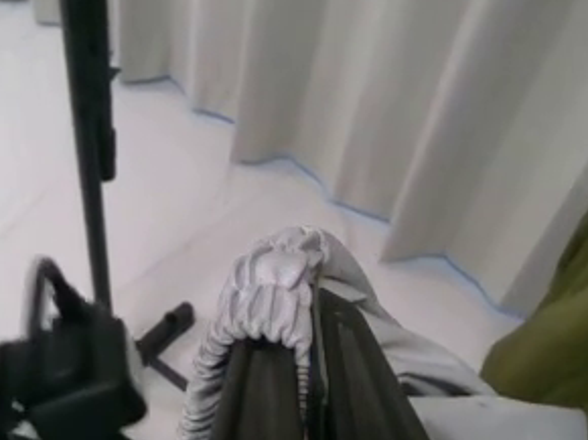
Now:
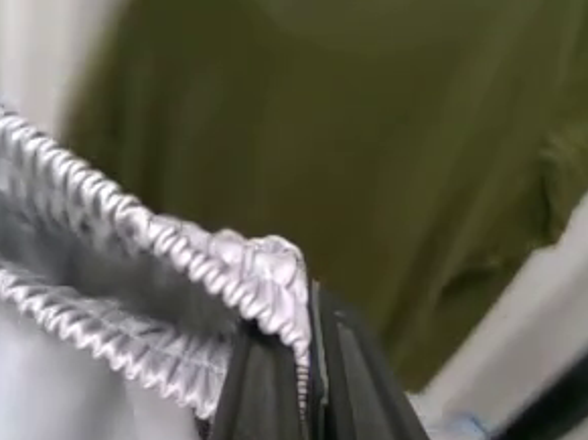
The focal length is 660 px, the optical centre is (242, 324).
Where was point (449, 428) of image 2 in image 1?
out of view
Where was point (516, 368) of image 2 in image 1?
out of view
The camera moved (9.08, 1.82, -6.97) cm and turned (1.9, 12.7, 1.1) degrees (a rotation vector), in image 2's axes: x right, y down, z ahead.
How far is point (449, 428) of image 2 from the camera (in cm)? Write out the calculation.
In image 1: out of view, so can't triangulate
Estimated depth ≈ 138.4 cm
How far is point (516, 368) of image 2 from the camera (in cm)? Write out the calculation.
In image 1: out of view, so can't triangulate
Estimated depth ≈ 123.4 cm
